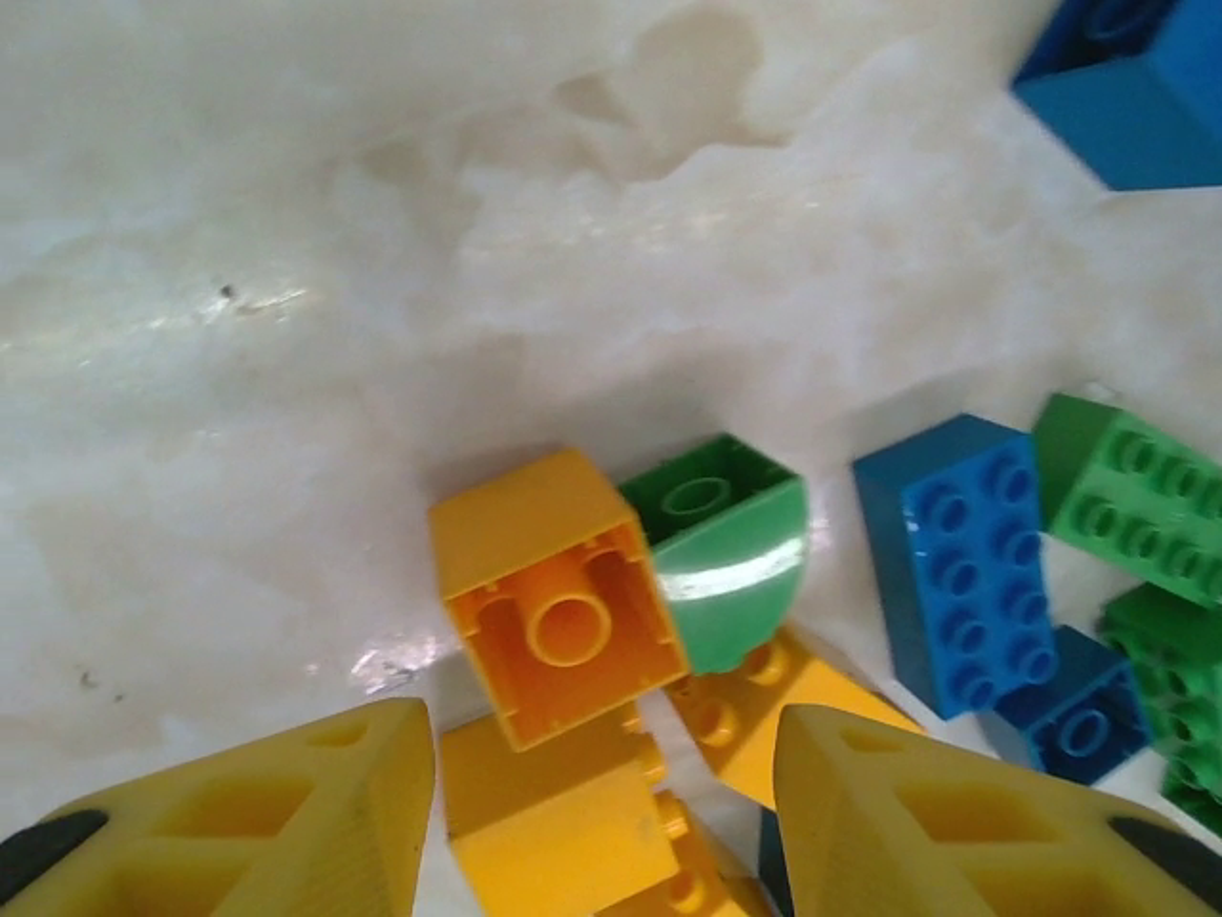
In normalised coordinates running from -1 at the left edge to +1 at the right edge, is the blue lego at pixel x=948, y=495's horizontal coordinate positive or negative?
positive
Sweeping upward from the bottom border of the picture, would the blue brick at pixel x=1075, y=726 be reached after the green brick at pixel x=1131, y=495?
no
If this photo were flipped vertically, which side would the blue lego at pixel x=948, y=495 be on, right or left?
right
